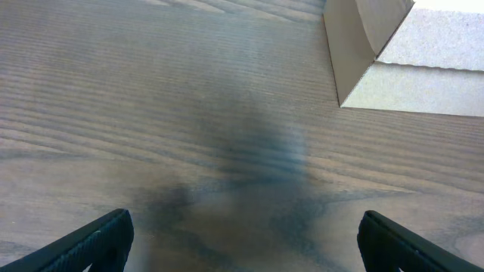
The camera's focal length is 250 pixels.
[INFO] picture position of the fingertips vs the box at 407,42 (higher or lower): lower
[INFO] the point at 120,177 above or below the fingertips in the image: above
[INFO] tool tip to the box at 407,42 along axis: 8.9 centimeters
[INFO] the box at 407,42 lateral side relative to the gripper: right
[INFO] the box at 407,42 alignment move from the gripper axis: right 10.1 centimeters / up 5.8 centimeters
